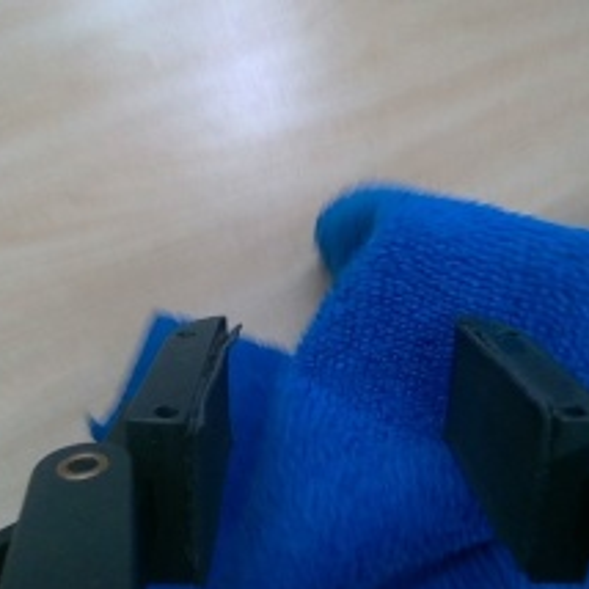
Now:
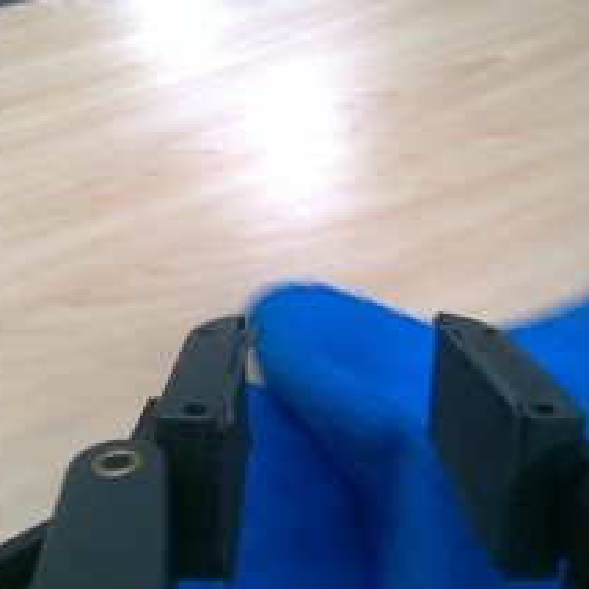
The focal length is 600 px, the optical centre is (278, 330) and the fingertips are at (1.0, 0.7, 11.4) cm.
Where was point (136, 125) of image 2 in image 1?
[48, 28]
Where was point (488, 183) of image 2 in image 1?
[462, 81]
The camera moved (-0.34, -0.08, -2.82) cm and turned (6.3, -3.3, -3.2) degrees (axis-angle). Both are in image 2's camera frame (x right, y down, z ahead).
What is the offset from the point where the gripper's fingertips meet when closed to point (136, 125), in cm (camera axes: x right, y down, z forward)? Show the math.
In image 1: (48, 28)
Lens distortion: small
Without the rotation = (48, 28) rotated by (-6.3, 3.3, 3.2) degrees = (111, 101)
Shift in x = 111 - 136 = -25 px
Pixels from centre = 111 - 278 = -167 px
Depth = (focal length × move right - pixels from centre × move ahead) / shift = (600 × (-0.34) - (-167) × (-2.82)) / (-25) = (-204 - 470.94) / (-25) = -674.94 / (-25) = 27.0 cm
Right of the camera = (x - centre x) × depth / focal length = (136 - 278) × 27.0 / 600 = -6.4 cm
Down from the camera = (y - centre y) × depth / focal length = (125 - 330) × 27.0 / 600 = -9.2 cm
Offset = (right, down, depth) - fingertips = (-6.4, -9.2, 27.0) - (1.0, 0.7, 11.4) = (-7.4, -9.9, 15.6) cm
Between the fingers? no
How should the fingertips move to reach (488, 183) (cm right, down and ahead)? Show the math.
In image 1: (462, 81)
Lens distortion: small
Without the rotation = (462, 81) rotated by (-6.3, 3.3, 3.2) degrees = (504, 162)
Shift in y = 162 - 183 = -21 px
Pixels from centre = 162 - 330 = -168 px
Depth = (focal length × move down - pixels from centre × move ahead) / shift = (600 × (-0.08) - (-168) × (-2.82)) / (-21) = (-48 - 473.76) / (-21) = -521.76 / (-21) = 24.8 cm
Right of the camera = (x - centre x) × depth / focal length = (488 - 278) × 24.8 / 600 = 8.7 cm
Down from the camera = (y - centre y) × depth / focal length = (183 - 330) × 24.8 / 600 = -6.1 cm
Offset = (right, down, depth) - fingertips = (8.7, -6.1, 24.8) - (1.0, 0.7, 11.4) = (7.7, -6.8, 13.4) cm
Between the fingers? no
